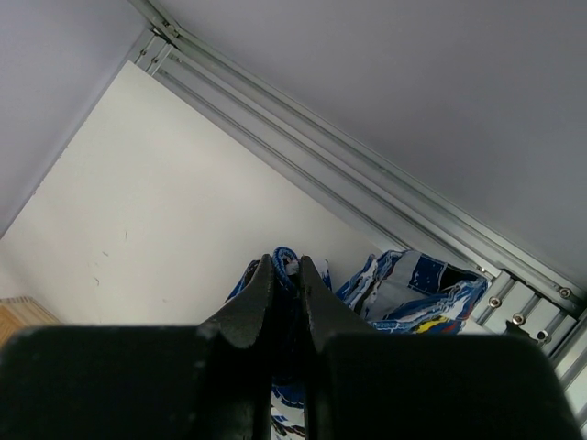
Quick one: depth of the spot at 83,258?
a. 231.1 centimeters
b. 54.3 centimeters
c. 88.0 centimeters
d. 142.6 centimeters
b
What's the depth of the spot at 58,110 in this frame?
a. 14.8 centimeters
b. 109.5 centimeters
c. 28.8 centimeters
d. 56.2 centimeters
d
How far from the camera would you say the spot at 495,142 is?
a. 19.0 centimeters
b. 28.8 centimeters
b
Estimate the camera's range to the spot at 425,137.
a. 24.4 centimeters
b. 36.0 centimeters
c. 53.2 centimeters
b
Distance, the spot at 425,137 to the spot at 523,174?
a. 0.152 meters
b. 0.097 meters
b
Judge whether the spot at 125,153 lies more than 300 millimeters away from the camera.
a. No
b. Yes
b
